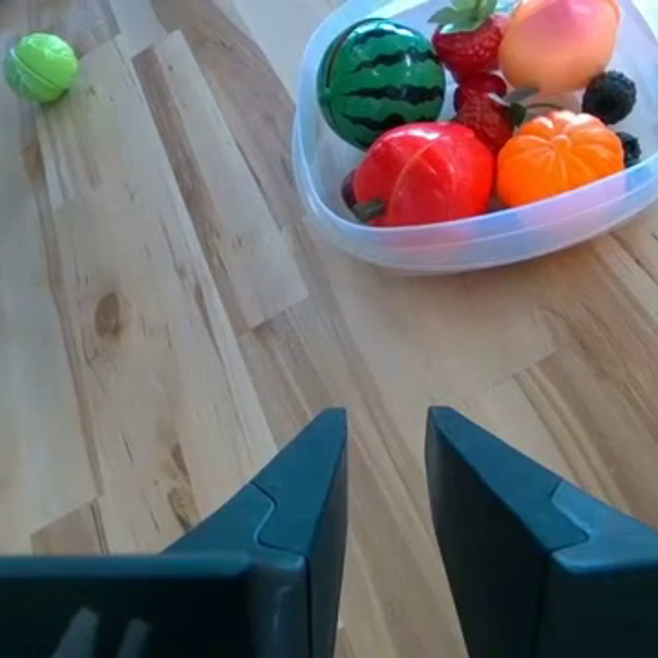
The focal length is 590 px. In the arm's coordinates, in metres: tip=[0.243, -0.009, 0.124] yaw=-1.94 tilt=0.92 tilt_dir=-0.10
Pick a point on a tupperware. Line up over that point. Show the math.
Tupperware: pixel (505, 236)
Where the gripper would land: (487, 553)
Error right in the image ≈ 0.027 m
Error up in the image ≈ 0.122 m
Image right, in the arm's axes = (cos(yaw), sin(yaw)) = (cos(-1.94), sin(-1.94)) = (-0.361, -0.933)
Image up, in the arm's axes = (-sin(yaw), cos(yaw)) = (0.933, -0.361)
Move = error right × image right + error up × image up = 0.027 × (-0.361, -0.933) + 0.122 × (0.933, -0.361) = (0.104, -0.069) m
Target = tip + move = (0.243, -0.009) + (0.104, -0.069) = (0.347, -0.078) m
Length of the move = √(0.104² + (-0.069)²) = 0.125 m
Lined up to begin with (within 0.02 m)? 0.125 ≥ 0.02, so no
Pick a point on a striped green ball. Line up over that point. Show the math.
Striped green ball: pixel (381, 72)
Where the gripper would land: (487, 553)
Error right in the image ≈ -0.016 m
Error up in the image ≈ 0.213 m
Image right, in the arm's axes = (cos(yaw), sin(yaw)) = (cos(-1.94), sin(-1.94)) = (-0.361, -0.933)
Image up, in the arm's axes = (-sin(yaw), cos(yaw)) = (0.933, -0.361)
Move = error right × image right + error up × image up = -0.016 × (-0.361, -0.933) + 0.213 × (0.933, -0.361) = (0.205, -0.062) m
Target = tip + move = (0.243, -0.009) + (0.205, -0.062) = (0.448, -0.071) m
Length of the move = √(0.205² + (-0.062)²) = 0.214 m
Lined up to begin with (within 0.02 m)? 0.214 ≥ 0.02, so no
